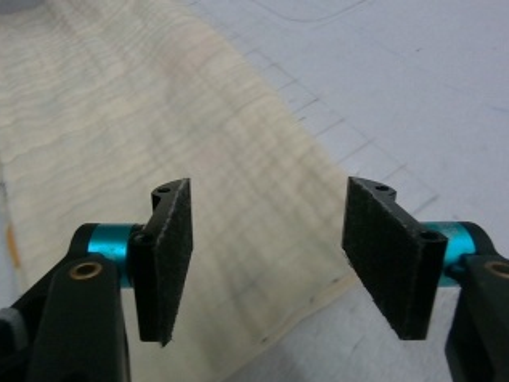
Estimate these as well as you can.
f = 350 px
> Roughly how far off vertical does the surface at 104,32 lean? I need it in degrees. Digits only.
90
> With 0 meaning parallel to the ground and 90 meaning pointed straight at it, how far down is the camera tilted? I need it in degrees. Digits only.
57
